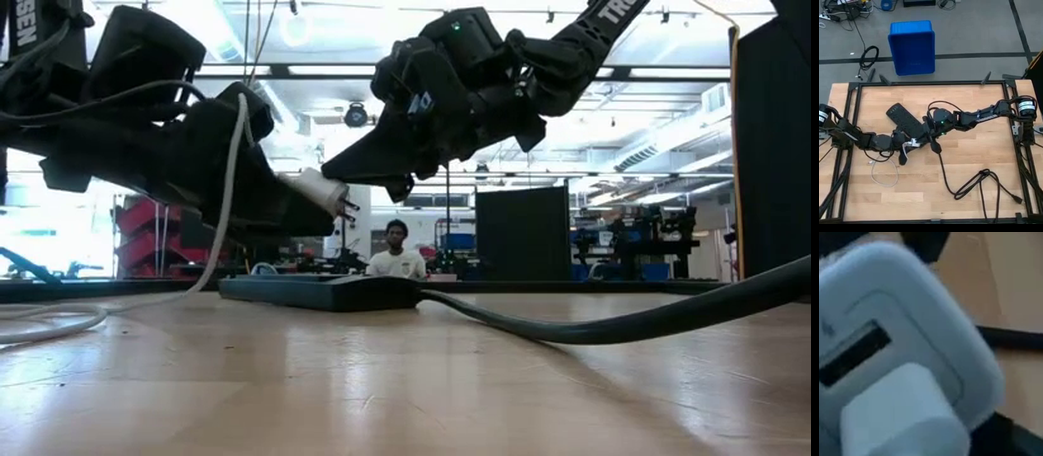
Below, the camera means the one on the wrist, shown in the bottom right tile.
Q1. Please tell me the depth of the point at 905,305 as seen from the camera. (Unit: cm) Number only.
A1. 8.1

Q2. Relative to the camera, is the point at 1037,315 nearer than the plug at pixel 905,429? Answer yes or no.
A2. no

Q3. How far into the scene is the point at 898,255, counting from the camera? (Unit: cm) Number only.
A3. 7.9

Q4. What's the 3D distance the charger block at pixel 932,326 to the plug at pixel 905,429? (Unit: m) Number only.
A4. 0.019

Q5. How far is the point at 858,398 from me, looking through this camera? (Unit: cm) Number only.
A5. 8.3

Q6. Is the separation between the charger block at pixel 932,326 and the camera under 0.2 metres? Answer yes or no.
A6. yes

